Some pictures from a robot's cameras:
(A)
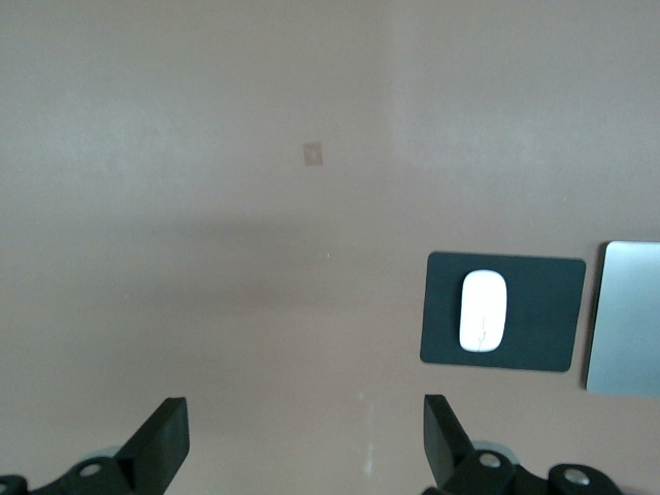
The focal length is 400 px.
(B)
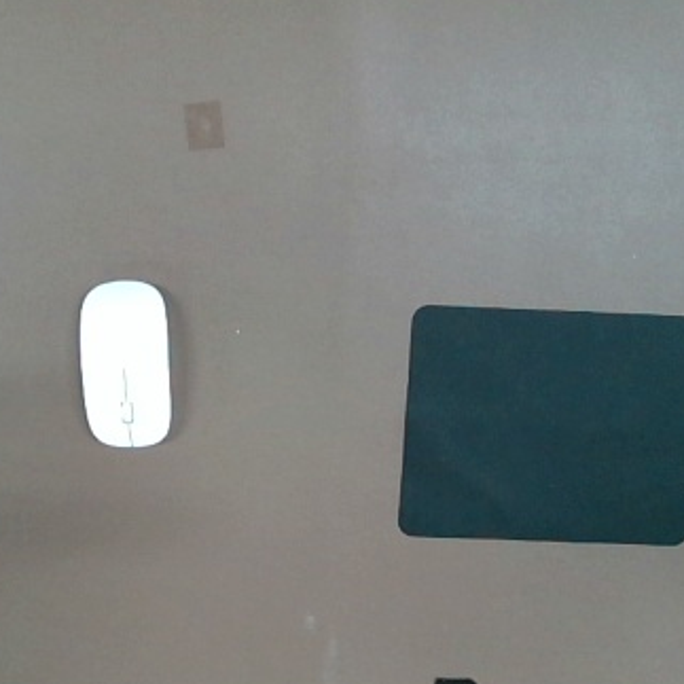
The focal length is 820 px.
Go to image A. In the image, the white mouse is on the right.
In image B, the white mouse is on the left.
